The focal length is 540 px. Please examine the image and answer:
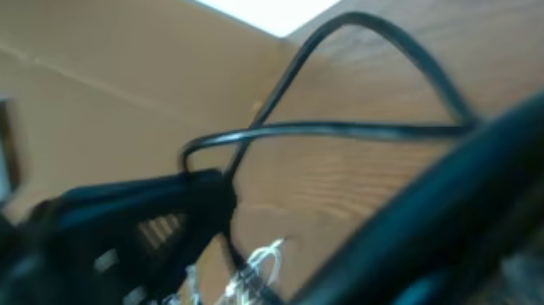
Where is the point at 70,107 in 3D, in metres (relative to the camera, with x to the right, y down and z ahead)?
(-0.358, -0.081, 0.926)

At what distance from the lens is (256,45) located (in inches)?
41.87

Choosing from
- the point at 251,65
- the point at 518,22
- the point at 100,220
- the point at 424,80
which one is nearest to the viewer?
the point at 100,220

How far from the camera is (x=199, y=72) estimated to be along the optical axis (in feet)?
3.334

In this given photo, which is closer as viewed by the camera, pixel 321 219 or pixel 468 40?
pixel 468 40

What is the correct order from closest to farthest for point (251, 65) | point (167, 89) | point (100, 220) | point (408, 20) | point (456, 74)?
1. point (100, 220)
2. point (456, 74)
3. point (408, 20)
4. point (167, 89)
5. point (251, 65)

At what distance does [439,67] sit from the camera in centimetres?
56.3

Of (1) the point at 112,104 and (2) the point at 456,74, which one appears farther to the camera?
(1) the point at 112,104

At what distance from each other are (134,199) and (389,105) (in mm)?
442

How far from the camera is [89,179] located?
3.049 ft

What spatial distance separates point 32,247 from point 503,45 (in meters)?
0.427

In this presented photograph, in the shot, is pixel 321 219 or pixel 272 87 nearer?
pixel 321 219

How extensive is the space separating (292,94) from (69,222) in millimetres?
724

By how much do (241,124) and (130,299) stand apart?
2.717 feet

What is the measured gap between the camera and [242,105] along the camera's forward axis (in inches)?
41.07

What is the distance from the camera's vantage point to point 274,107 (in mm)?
967

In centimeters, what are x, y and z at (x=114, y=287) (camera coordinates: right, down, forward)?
(-6.5, 5.5, 21.5)

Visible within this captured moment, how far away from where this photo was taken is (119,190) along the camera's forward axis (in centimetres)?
23.4

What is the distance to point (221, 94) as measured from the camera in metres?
1.029

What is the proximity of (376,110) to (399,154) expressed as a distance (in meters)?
0.089

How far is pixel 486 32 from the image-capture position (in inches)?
20.45

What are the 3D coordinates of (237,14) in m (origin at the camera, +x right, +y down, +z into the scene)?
(-0.068, -0.265, 1.040)

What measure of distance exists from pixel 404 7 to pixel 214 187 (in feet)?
1.670
